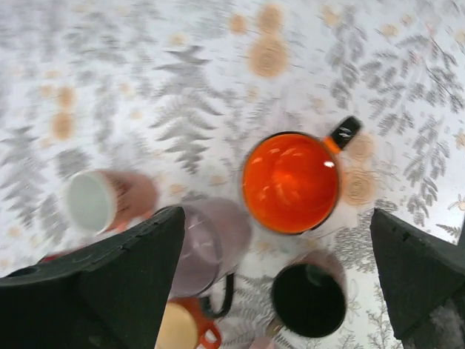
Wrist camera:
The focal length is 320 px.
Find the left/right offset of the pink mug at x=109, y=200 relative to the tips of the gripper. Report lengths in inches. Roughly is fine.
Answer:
Left by 7 in.
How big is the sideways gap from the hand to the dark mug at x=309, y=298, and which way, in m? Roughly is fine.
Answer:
Right by 0.03 m.
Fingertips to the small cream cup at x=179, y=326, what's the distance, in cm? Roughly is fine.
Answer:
Around 27 cm.
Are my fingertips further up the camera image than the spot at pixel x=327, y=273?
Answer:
Yes.
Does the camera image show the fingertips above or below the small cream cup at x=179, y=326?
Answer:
Above.
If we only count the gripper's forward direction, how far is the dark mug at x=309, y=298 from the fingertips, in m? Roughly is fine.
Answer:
Around 0.03 m.
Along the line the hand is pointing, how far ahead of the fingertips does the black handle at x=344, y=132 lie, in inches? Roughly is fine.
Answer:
Around 6 in.
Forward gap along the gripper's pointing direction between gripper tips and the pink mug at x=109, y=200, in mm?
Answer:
Around 107 mm.
